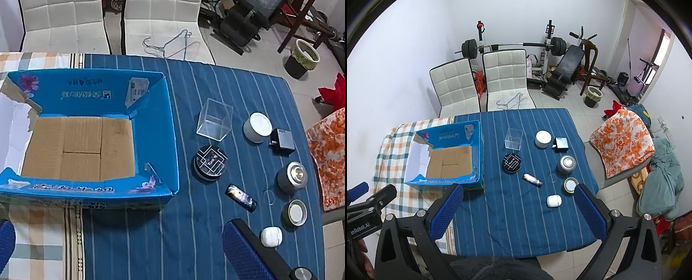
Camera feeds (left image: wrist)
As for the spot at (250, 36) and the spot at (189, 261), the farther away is the spot at (250, 36).
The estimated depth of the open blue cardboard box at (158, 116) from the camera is 49.0 centimetres.
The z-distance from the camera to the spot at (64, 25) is 108.0 centimetres.
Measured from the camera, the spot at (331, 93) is 168.4 centimetres away.
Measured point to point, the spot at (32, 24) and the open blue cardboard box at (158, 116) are 97.5 centimetres apart.
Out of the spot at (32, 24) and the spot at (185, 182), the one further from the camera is the spot at (32, 24).
